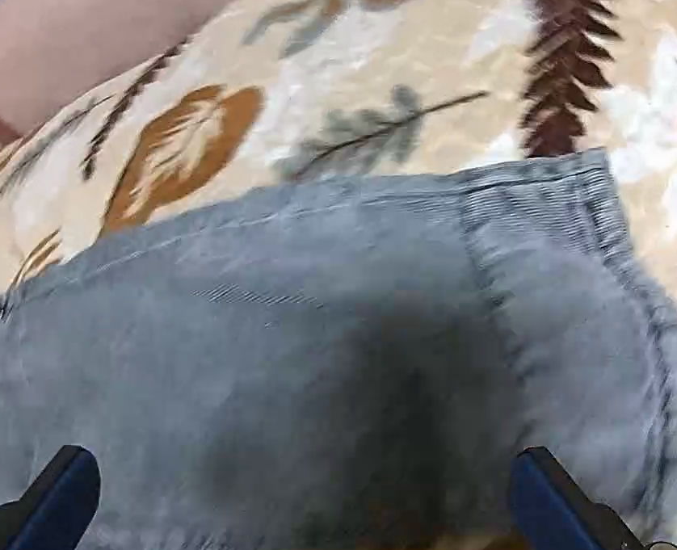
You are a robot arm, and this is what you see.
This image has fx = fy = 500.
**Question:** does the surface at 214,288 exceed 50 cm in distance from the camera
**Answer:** No.

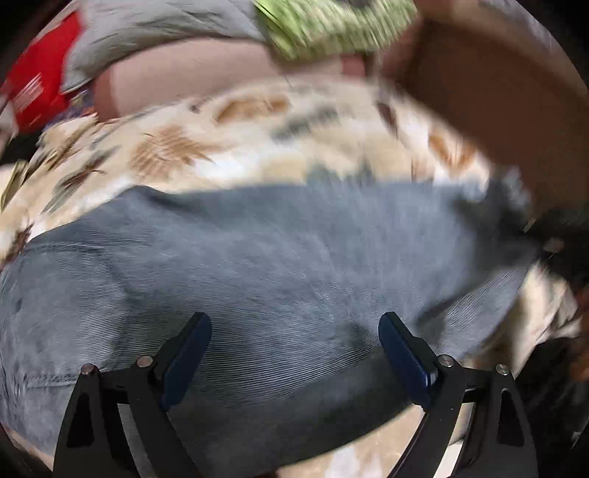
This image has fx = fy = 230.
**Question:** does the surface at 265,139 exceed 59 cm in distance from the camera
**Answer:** No.

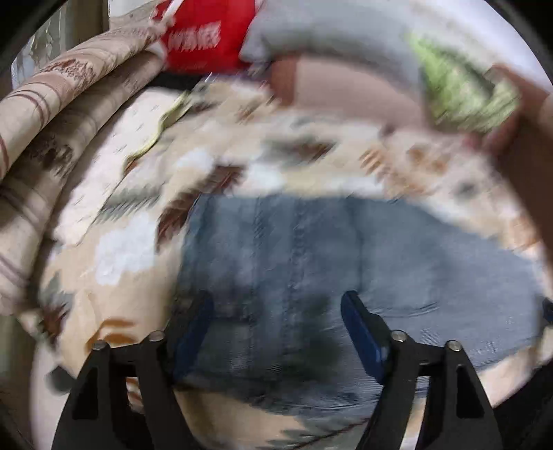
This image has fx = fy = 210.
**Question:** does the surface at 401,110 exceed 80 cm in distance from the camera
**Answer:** No.

